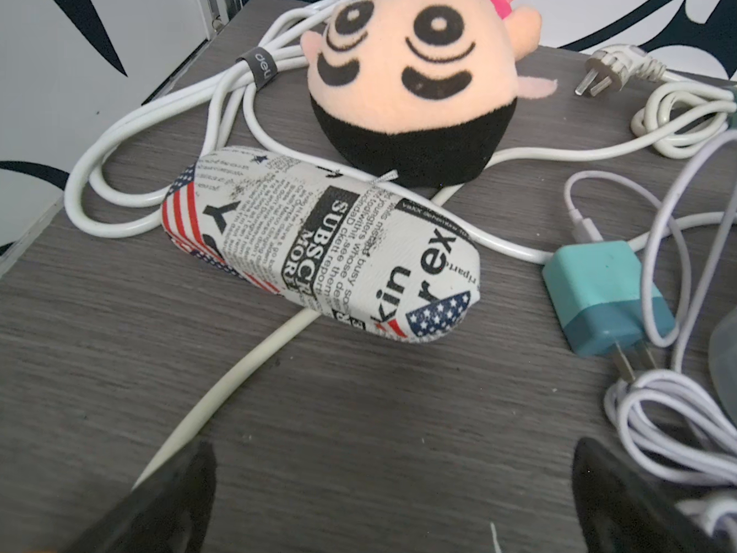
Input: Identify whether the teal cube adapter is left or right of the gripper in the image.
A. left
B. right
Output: B.
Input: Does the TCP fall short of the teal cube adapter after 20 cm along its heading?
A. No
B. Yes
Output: A.
